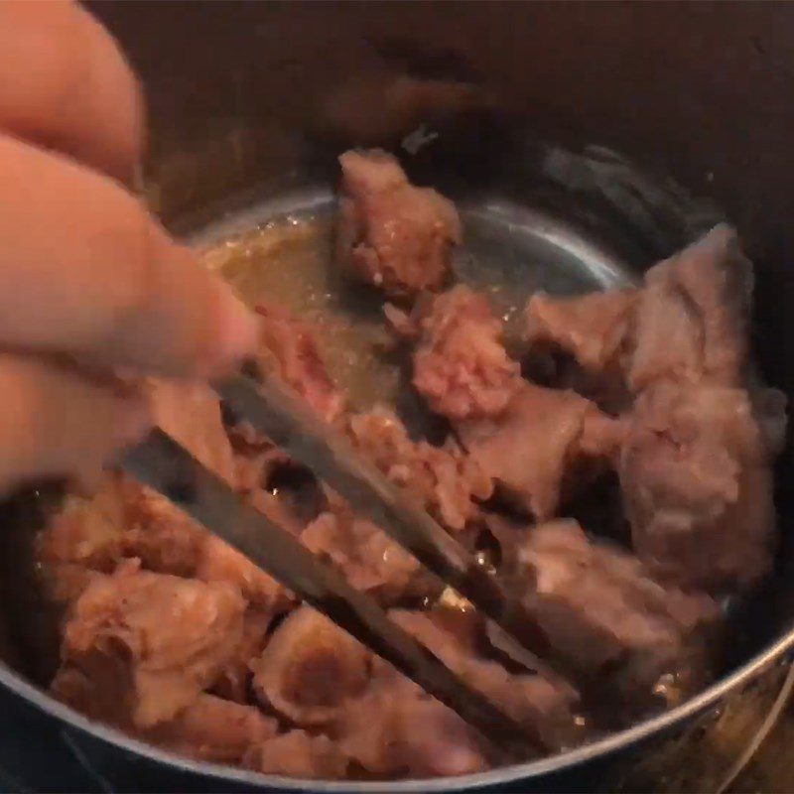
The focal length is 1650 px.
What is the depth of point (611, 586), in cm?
41.0
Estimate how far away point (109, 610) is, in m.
0.393
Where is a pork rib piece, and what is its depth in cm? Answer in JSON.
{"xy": [699, 486], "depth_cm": 41.0}
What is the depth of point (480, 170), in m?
0.518
